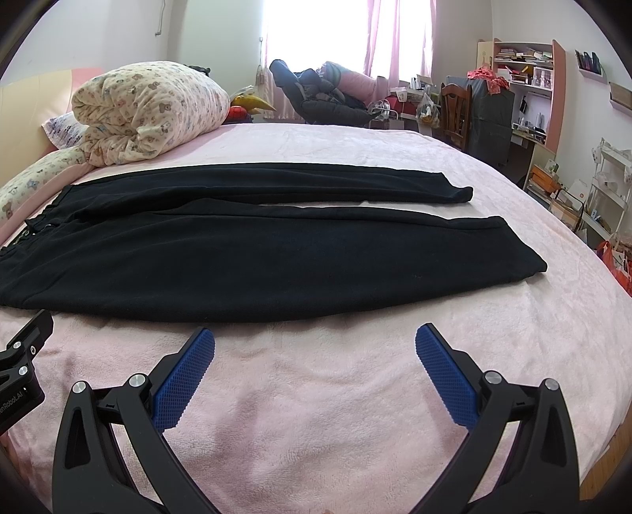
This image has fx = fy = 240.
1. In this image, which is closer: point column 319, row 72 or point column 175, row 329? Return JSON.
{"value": "point column 175, row 329"}
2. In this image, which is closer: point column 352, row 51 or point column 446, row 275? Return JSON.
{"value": "point column 446, row 275"}
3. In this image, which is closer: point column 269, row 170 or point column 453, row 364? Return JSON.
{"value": "point column 453, row 364"}
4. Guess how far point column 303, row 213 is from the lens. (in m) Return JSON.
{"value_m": 0.287}
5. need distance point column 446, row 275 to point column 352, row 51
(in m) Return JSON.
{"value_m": 2.406}
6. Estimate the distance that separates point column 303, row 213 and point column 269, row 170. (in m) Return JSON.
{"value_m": 0.166}
